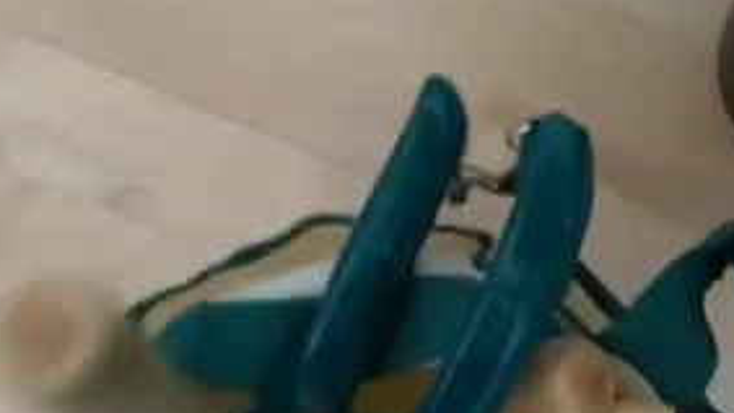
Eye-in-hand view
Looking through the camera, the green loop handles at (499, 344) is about 15.5 cm away.
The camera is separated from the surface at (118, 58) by 32.1 cm.
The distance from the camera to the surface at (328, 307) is 16.8 cm.
